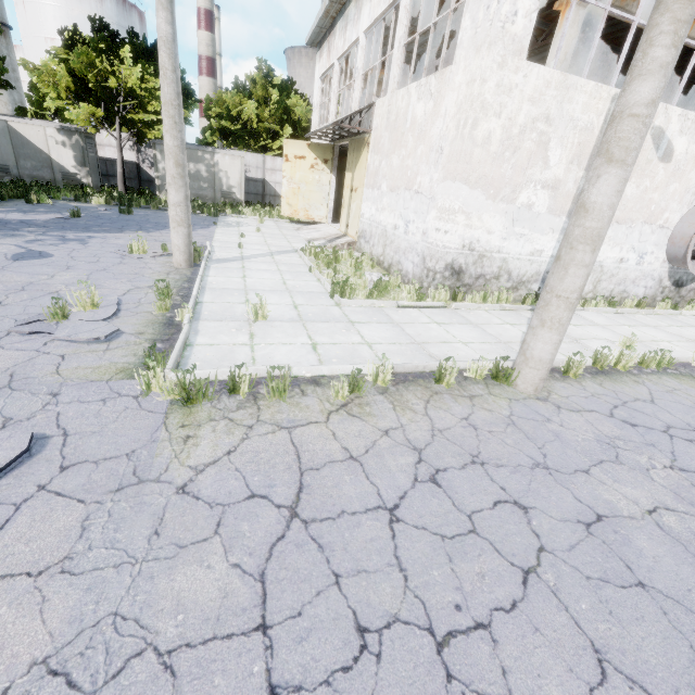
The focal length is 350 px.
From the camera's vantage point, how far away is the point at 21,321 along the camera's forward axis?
17.0ft

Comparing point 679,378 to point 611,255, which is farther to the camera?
point 611,255

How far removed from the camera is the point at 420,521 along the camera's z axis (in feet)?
9.80

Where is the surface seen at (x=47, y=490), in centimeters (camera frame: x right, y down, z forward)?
(-242, 115, 280)

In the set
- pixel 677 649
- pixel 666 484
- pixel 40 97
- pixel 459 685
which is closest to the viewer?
pixel 459 685

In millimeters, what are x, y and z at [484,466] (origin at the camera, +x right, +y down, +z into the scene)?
(1470, 1273, 3719)

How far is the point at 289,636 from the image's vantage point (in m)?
2.12

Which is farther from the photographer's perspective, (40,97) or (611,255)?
(40,97)

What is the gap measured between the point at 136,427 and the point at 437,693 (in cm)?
333

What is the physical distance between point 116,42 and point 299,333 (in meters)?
29.1

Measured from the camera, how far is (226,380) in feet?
15.0

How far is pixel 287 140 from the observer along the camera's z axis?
18484mm

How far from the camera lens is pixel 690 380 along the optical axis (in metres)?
6.60

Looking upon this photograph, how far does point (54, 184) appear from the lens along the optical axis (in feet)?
68.9

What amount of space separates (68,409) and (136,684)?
2.84 meters

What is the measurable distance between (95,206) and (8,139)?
895cm

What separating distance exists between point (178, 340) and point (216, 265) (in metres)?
5.31

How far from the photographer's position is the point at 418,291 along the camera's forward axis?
30.4ft

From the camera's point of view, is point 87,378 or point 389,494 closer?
point 389,494

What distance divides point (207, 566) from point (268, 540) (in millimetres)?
442

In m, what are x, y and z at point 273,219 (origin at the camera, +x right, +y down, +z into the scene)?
(-4.44, -7.62, 20.75)

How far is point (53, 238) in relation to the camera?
1023 cm

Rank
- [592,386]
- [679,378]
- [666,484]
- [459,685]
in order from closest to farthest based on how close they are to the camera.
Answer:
1. [459,685]
2. [666,484]
3. [592,386]
4. [679,378]
